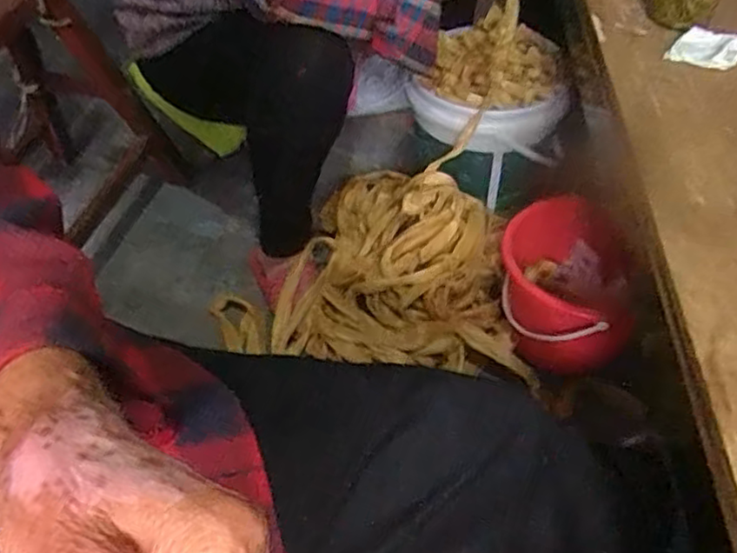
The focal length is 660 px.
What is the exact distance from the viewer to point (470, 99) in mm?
1035

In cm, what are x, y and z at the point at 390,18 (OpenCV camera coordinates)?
(2.7, -31.7, 81.4)

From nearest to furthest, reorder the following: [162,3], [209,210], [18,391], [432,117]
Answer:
[18,391], [162,3], [432,117], [209,210]

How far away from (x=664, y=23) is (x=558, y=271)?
40.0cm

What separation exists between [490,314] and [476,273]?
2.66 inches

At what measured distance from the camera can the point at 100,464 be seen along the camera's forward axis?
0.626ft

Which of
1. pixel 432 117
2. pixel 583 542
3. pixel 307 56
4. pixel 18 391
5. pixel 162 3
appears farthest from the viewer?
pixel 432 117

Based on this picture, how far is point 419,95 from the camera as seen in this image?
1067 millimetres

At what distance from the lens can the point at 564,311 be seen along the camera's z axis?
85.0cm

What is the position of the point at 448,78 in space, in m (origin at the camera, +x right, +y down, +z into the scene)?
(0.127, -0.316, 1.057)

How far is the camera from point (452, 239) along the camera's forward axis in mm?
1019

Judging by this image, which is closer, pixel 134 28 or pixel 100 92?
pixel 134 28

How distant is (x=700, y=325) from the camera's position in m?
0.455

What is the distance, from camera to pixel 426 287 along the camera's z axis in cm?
100.1

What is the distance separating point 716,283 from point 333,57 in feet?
1.773

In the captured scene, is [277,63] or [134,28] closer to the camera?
[277,63]

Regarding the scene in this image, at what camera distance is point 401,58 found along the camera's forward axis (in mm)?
844

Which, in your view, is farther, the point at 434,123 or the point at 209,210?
the point at 209,210

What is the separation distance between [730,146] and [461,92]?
20.35 inches

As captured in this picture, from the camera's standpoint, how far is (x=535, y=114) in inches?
42.14

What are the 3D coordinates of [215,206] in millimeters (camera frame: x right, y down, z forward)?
(-294, -135, 1278)

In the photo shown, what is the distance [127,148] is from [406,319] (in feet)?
2.321

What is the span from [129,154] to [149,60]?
1.116ft
